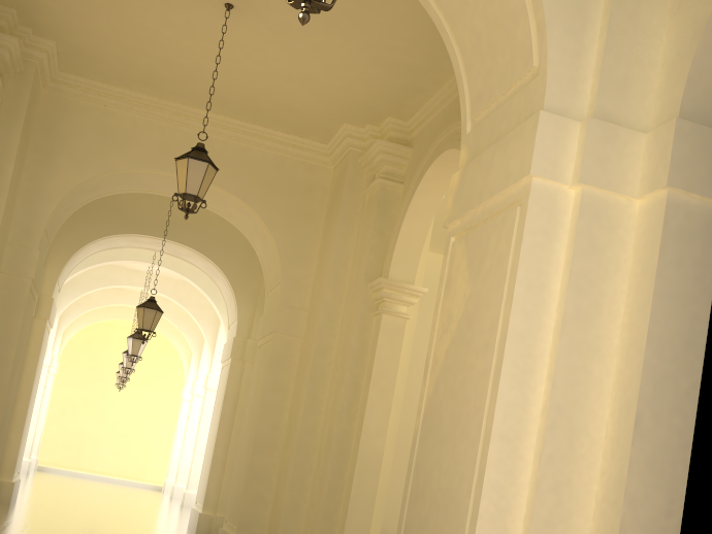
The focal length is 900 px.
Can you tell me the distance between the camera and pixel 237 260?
60.6 ft

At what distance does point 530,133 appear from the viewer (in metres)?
5.91

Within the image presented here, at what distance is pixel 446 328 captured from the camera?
21.7ft

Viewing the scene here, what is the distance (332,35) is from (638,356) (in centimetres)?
675

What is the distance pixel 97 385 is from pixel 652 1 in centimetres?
3545

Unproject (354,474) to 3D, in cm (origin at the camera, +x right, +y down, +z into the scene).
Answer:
(-2, 272, 1160)

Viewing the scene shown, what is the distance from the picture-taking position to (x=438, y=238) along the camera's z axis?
18.6 m

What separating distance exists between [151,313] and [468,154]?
10.2 m

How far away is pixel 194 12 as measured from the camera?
11.1 metres

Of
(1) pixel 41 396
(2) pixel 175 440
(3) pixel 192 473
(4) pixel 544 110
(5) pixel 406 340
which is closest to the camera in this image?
(4) pixel 544 110

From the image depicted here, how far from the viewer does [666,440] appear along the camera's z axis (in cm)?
529

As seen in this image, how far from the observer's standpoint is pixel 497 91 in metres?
6.68

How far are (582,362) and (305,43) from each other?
6.91 metres

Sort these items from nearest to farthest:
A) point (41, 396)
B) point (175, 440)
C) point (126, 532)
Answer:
point (126, 532), point (41, 396), point (175, 440)

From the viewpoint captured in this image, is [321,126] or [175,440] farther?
[175,440]

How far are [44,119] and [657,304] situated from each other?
10.5 meters

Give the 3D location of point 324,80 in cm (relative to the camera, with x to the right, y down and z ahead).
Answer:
(-41, -240, 1222)

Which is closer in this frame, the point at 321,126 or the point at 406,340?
the point at 406,340

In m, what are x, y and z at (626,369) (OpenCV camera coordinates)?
(1.64, 0.63, 5.48)

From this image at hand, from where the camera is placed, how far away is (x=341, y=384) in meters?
12.3

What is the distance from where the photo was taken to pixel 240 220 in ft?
48.9

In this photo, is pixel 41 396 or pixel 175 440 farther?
pixel 175 440

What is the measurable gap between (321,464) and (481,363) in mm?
6977
